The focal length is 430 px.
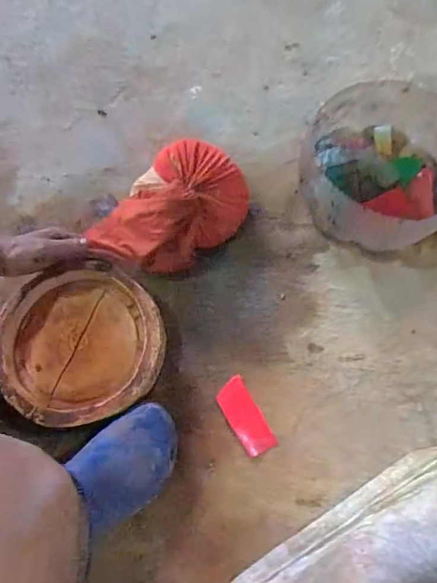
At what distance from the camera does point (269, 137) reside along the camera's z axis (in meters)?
0.77

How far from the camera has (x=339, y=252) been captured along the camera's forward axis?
0.68 m

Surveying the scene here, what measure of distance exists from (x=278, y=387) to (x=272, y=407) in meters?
0.03

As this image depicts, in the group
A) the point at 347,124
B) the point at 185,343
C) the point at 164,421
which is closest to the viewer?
the point at 164,421

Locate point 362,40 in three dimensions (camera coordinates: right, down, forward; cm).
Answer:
(26.1, -45.4, 79.2)

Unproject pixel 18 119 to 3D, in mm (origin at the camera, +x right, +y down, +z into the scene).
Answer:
(-374, -320, 809)

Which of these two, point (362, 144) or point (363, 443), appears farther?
point (362, 144)

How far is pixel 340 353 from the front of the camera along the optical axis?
0.63m

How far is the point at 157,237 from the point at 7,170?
34.3cm

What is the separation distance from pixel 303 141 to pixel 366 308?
0.984 feet

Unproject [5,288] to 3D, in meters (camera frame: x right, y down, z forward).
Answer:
(-0.334, -0.004, 0.672)

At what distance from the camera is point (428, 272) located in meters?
0.67

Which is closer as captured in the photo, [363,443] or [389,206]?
[363,443]

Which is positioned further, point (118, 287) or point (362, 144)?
point (362, 144)

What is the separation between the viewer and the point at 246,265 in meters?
0.68

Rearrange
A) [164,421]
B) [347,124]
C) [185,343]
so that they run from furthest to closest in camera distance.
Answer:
1. [347,124]
2. [185,343]
3. [164,421]

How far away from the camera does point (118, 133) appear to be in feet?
2.54

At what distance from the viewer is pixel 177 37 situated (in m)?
0.84

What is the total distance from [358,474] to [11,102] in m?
0.87

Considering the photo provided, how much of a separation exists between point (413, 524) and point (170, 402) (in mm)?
355

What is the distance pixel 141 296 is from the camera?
629 mm

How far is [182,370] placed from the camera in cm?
61.9
